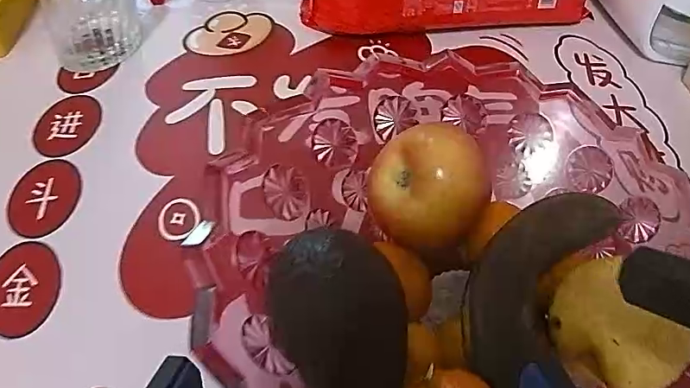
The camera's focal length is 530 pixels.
Can you tell whether the apple is broader than 7.4 cm? Return a boolean.
false
Need the closer of the apple and the avocado at 336,300 to the camera.
the avocado
